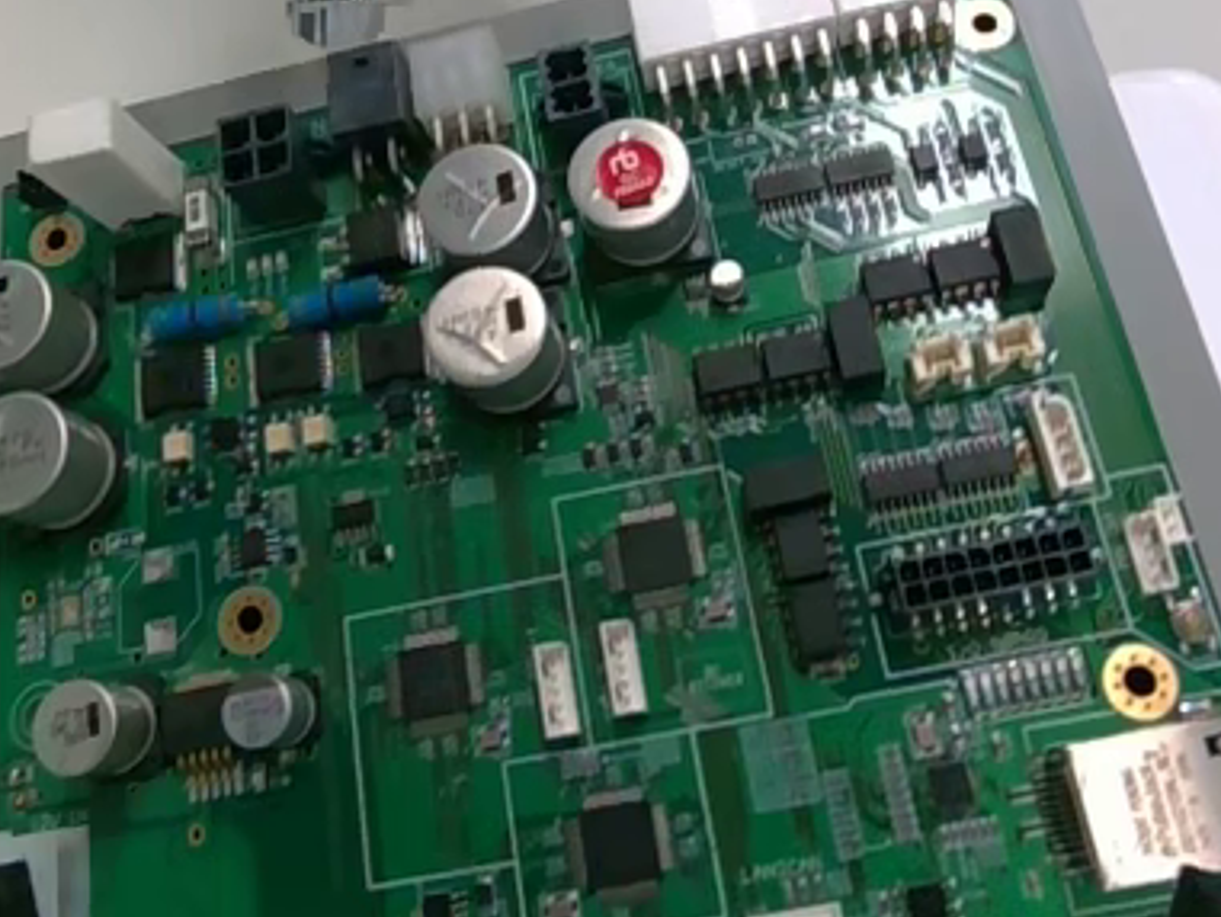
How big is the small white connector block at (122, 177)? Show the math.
Real size ≈ 2.5 cm
Edges: (46, 112), (165, 214)
Apparent size = sqrt((165 - 46)^2 + (214 - 112)^2) = 157 px
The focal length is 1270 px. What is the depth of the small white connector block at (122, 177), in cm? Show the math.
Distance from the camera = focal length * real size / apparent size = 1270 * 2.5 / 157 = 20.2 cm
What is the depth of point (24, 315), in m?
0.186
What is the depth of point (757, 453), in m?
0.179
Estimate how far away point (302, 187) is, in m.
0.194
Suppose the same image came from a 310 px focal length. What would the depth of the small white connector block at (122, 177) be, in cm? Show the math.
Distance from the camera = focal length * real size / apparent size = 310 * 2.5 / 157 = 4.9 cm
